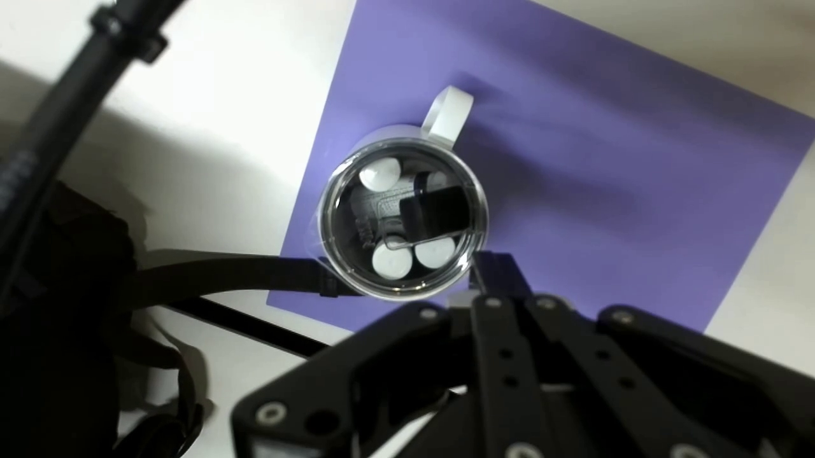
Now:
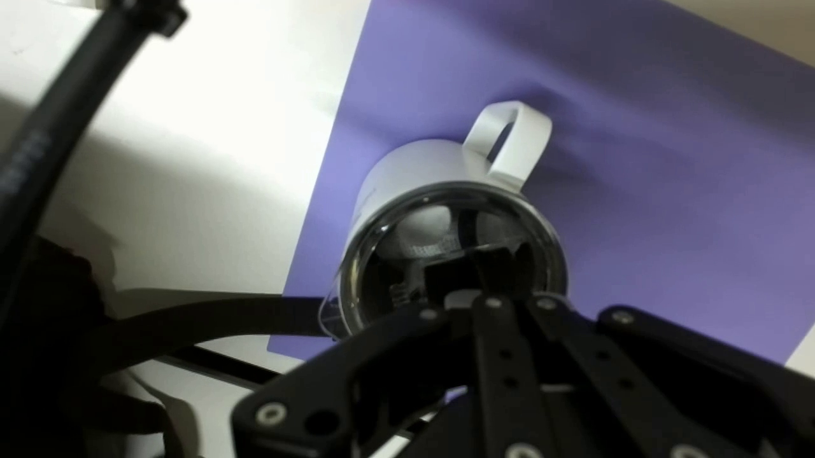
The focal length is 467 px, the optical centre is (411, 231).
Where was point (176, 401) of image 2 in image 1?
[190, 348]
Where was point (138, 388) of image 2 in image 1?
[159, 334]
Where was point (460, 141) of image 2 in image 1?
[420, 125]
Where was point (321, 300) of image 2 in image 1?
[312, 261]
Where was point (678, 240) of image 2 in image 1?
[607, 212]
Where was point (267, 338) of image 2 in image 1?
[266, 293]
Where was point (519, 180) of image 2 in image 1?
[449, 141]
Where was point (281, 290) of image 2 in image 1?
[279, 252]
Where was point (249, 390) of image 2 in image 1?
[251, 341]
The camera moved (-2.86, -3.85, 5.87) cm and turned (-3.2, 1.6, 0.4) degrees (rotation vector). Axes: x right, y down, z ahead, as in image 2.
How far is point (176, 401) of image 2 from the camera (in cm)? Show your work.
Same point in image 1: (190, 348)
Lens distortion: small
Without the rotation = (190, 348) rotated by (3.2, -1.6, -0.4) degrees = (177, 324)
Parallax in y = 324 − 401 = -77 px
Pixels from centre = 324 − 231 = 93 px
Depth = (focal length × move down − pixels from centre × move ahead) ÷ parallax = (467 × (-3.85) − 93 × 5.87) ÷ (-77) = (-1797.95 − 545.91) ÷ (-77) = -2343.86 ÷ (-77) = 30.4 cm
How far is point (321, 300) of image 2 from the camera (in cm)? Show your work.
Same point in image 1: (312, 261)
Lens distortion: small
Without the rotation = (312, 261) rotated by (3.2, -1.6, -0.4) degrees = (299, 236)
Parallax in y = 236 − 300 = -64 px
Pixels from centre = 236 − 231 = 5 px
Depth = (focal length × move down − pixels from centre × move ahead) ÷ parallax = (467 × (-3.85) − 5 × 5.87) ÷ (-64) = (-1797.95 − 29.35) ÷ (-64) = -1827.3 ÷ (-64) = 28.6 cm
